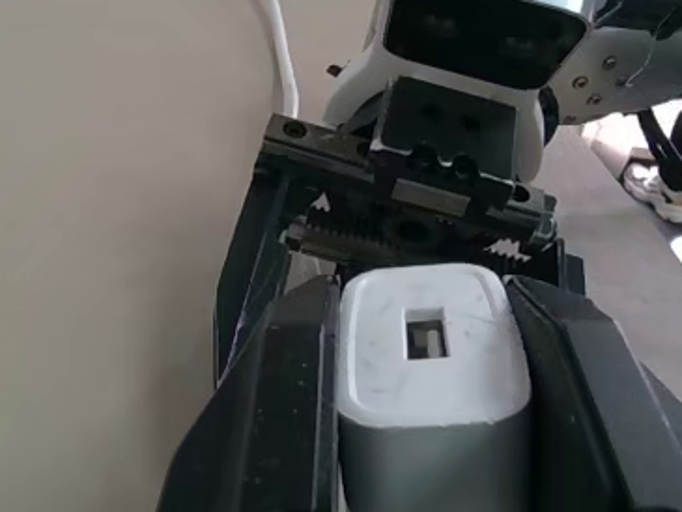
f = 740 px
Give me the depth of the surface at [610, 445]. Use a full sentence.
Answer:
The surface at [610, 445] appears at a camera distance of 0.064 metres.
Give me the depth of the surface at [322, 133]. Use a full sentence.
Answer:
The surface at [322, 133] appears at a camera distance of 0.183 metres.
Give me the depth of the surface at [654, 350]. Use a full sentence.
Answer:
The surface at [654, 350] appears at a camera distance of 0.243 metres.
Give me the depth of the surface at [486, 27]. Use a full sentence.
Answer:
The surface at [486, 27] appears at a camera distance of 0.148 metres.
Give me the depth of the surface at [419, 85]. Use a full sentence.
Answer:
The surface at [419, 85] appears at a camera distance of 0.183 metres.
